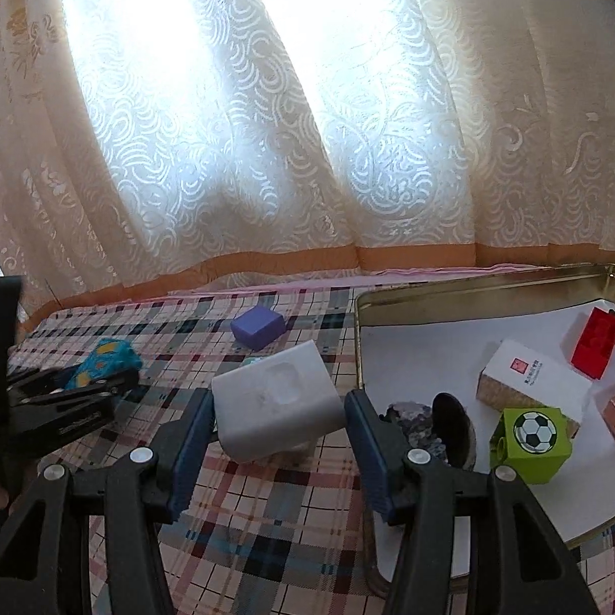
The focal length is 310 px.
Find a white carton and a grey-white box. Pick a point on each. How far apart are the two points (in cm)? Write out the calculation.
White carton: at (531, 379), depth ≈ 13.5 cm
Grey-white box: at (277, 404), depth ≈ 11.0 cm
Offset in the image plane ≈ 15.2 cm
Depth offset = 13.5 - 11.0 = 2.5 cm
Total distance = √(offset in the image plane² + depth offset²) = √(15.2² + 2.5²) = 15.4 cm
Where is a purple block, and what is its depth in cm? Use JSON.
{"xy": [257, 327], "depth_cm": 28.0}
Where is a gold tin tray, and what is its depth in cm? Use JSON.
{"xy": [475, 283], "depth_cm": 20.8}
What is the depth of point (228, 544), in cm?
13.6
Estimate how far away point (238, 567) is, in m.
0.123
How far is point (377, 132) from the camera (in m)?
0.247
